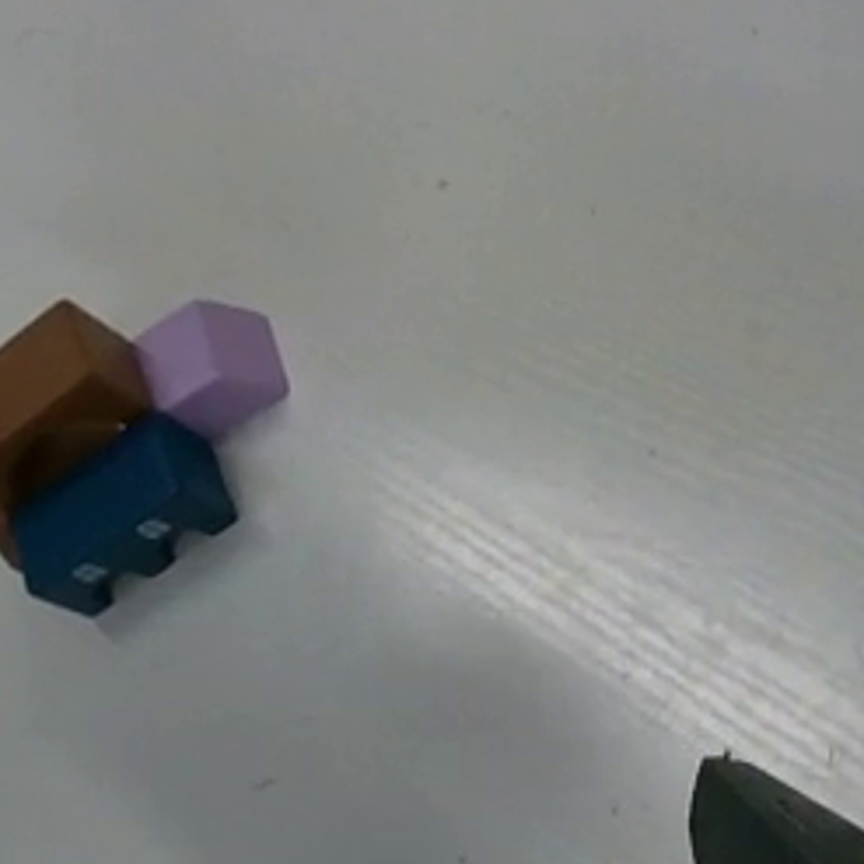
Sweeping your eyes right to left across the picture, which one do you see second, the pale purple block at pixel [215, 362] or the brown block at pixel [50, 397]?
the brown block
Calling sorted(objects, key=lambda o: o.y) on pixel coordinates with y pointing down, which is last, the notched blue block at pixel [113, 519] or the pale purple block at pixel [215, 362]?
the notched blue block
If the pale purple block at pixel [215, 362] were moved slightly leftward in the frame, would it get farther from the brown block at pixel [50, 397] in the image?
no
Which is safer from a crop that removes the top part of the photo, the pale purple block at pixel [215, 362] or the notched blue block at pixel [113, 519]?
the notched blue block
